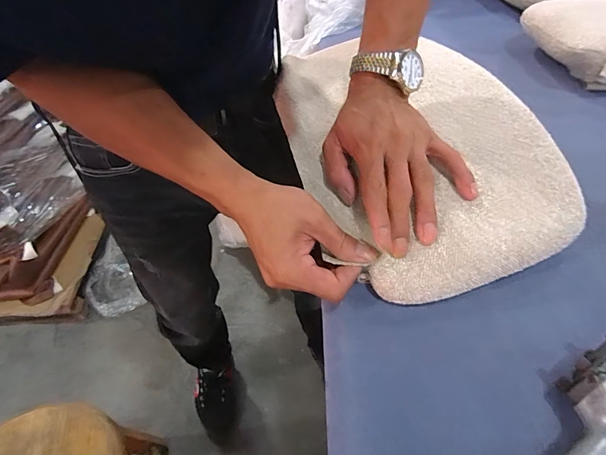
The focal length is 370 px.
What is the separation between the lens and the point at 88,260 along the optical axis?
48.00 inches

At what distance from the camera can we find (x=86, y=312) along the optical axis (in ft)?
3.751

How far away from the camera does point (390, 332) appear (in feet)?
0.965

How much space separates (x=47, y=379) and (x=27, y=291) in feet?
0.822

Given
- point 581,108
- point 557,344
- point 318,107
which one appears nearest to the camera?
point 557,344

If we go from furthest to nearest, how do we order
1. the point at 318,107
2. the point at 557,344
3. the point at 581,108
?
1. the point at 581,108
2. the point at 318,107
3. the point at 557,344

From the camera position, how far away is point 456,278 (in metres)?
0.289

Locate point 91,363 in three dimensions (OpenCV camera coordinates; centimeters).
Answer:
(-60.1, 38.7, 105.2)

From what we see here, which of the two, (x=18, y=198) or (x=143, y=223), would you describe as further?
(x=18, y=198)

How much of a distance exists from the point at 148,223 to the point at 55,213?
827 millimetres

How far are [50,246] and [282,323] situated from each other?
737mm

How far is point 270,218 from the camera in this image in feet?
0.959

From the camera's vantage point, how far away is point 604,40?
46.1 centimetres

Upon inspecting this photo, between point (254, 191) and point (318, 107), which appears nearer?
point (254, 191)

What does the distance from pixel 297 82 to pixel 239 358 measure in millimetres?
810

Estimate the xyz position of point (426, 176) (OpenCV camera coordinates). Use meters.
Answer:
(0.099, -0.041, 0.301)

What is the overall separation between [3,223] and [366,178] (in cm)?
110.9

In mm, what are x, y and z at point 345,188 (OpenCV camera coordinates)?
(37, -34, 326)

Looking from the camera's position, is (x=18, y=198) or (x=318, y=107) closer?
(x=318, y=107)

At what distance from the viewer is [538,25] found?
20.64 inches

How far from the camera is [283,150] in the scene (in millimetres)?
528

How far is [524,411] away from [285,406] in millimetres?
801

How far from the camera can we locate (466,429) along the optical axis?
24.0 cm
